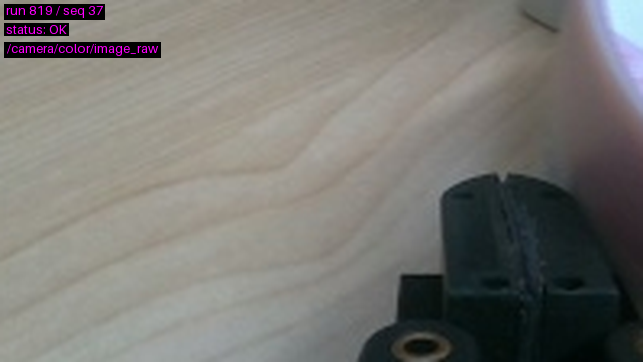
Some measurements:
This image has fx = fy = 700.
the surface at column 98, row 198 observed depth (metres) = 0.160
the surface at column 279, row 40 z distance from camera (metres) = 0.185
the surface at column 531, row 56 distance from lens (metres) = 0.174
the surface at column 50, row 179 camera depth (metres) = 0.165
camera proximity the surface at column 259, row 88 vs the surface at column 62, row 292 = surface at column 62, row 292
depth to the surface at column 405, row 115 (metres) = 0.166
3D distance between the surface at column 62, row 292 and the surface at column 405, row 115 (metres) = 0.082
